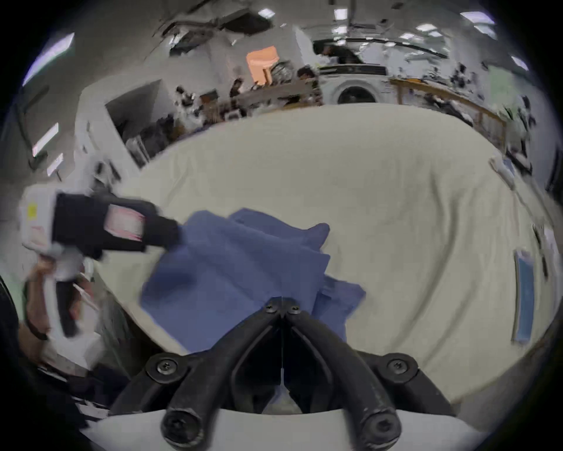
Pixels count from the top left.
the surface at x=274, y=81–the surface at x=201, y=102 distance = 427 centimeters.
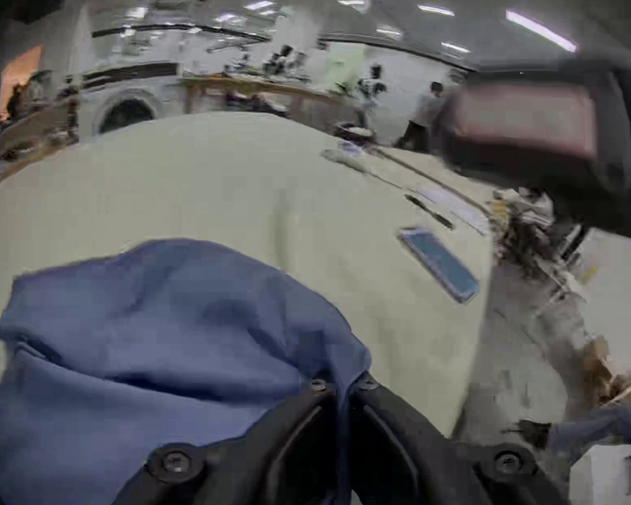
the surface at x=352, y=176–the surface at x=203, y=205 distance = 34 centimeters.
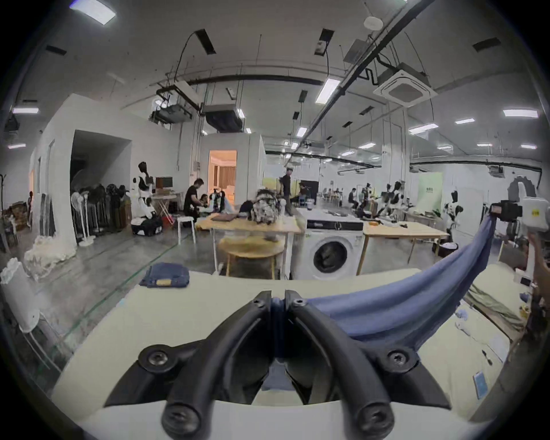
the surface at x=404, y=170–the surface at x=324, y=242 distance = 654 centimeters.
